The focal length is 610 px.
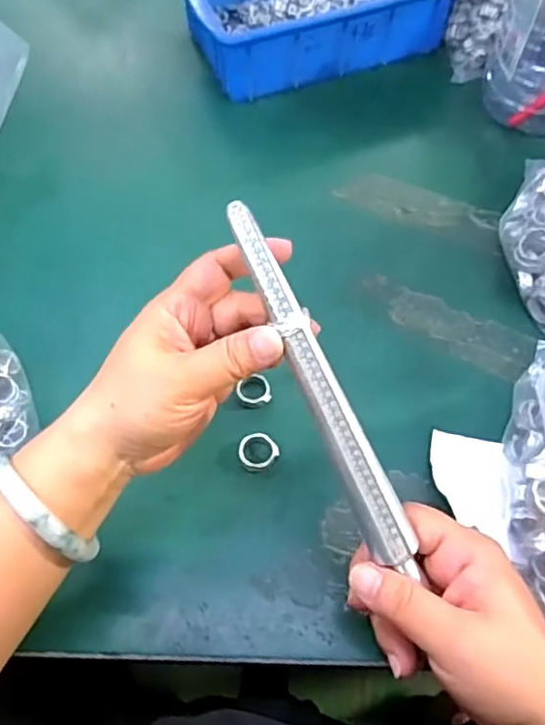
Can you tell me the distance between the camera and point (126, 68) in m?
0.61

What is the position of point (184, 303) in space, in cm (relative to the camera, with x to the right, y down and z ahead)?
(-4.3, -2.9, 29.2)

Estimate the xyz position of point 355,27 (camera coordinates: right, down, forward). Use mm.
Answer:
(76, -305, 543)

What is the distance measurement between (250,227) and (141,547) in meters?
0.21

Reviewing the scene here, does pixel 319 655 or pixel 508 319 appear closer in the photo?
pixel 319 655

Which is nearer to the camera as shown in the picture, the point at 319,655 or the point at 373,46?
the point at 319,655

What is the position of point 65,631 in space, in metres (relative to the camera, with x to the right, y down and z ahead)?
(-0.116, 0.150, 0.340)

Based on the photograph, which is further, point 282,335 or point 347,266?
point 347,266

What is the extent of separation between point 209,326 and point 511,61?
0.38m

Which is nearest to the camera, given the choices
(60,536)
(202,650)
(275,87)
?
(60,536)

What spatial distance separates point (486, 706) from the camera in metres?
0.27

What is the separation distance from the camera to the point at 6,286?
466mm

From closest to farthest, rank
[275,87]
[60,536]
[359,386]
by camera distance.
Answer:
[60,536] < [359,386] < [275,87]

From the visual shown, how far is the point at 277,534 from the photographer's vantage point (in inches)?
14.38

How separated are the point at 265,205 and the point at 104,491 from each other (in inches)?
11.44

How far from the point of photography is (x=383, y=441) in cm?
39.4

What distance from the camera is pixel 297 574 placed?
0.35 meters

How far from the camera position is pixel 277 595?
0.35 metres

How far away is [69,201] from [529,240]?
14.54 inches

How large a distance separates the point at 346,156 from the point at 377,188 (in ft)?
0.18

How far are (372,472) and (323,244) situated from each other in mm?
238

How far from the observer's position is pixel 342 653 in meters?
0.34

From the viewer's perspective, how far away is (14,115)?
0.54 m
